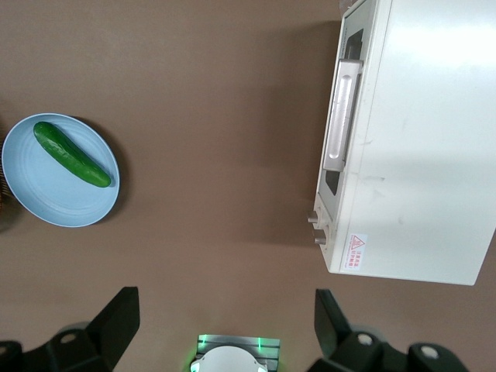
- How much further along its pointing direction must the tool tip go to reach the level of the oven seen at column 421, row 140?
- About 20.7 centimetres.
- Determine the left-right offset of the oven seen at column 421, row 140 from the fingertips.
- Right by 20.9 centimetres.
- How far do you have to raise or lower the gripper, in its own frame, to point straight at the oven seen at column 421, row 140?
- Up by 8.2 centimetres.
